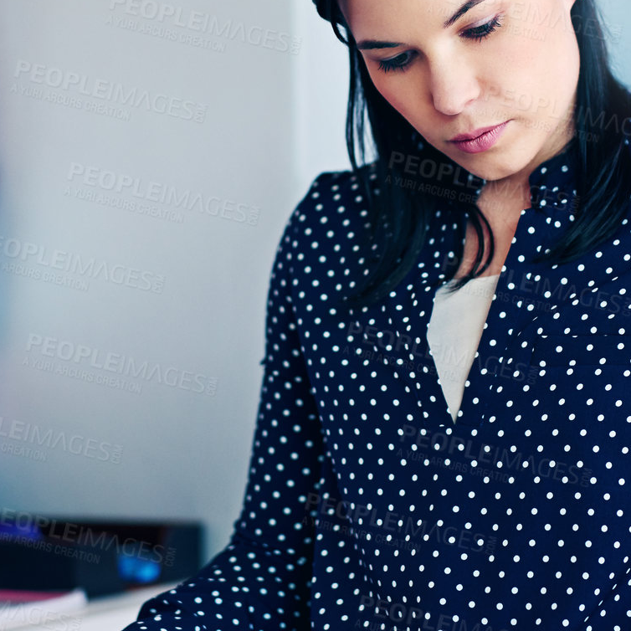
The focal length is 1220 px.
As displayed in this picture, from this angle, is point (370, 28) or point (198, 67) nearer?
point (370, 28)

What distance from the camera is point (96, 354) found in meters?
1.79

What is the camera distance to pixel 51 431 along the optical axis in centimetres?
184

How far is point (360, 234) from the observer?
125 centimetres

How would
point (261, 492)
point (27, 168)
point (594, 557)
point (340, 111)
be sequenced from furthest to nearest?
point (27, 168)
point (340, 111)
point (261, 492)
point (594, 557)

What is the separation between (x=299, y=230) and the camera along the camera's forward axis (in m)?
1.27

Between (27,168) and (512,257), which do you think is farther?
(27,168)

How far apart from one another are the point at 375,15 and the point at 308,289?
30 cm

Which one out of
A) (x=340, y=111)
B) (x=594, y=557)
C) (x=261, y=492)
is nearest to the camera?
(x=594, y=557)

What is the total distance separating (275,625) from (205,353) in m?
0.57

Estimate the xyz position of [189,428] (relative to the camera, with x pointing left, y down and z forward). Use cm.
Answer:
(17, 15, 166)

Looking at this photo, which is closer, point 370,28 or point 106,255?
point 370,28

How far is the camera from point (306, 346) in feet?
3.99

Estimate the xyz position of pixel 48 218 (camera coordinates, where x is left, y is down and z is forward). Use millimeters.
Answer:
(403, -147, 1848)

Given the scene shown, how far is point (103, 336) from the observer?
69.9 inches

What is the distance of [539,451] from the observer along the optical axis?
3.41 ft

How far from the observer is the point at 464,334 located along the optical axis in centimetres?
112

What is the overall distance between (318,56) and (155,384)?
1.66 ft

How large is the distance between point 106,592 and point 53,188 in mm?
624

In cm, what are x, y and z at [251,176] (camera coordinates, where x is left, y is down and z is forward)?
(8, -18, 160)

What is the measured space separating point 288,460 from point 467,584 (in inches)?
10.1

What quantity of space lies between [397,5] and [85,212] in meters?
0.88

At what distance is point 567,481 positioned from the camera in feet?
3.37
